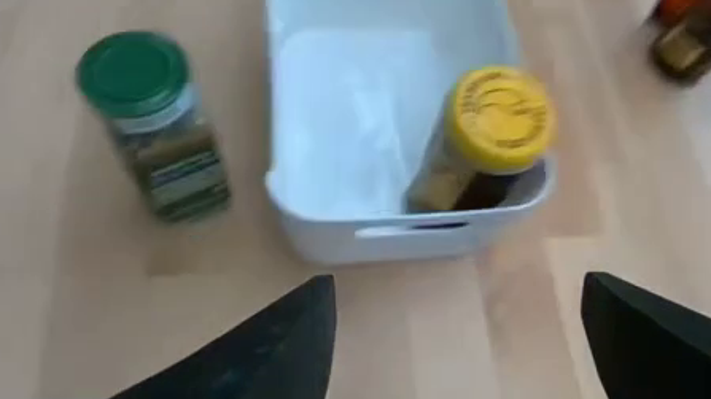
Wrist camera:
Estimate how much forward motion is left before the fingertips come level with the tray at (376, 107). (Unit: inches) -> That'd be 10.3 inches.
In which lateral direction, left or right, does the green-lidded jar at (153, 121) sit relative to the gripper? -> Looks like left.
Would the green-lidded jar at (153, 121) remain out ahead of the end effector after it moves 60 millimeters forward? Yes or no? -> Yes.
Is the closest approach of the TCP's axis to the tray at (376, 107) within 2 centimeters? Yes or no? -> No.
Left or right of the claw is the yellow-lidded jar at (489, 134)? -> Right, I think.
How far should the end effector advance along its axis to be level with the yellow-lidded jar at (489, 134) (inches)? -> 4.9 inches along the approach axis.
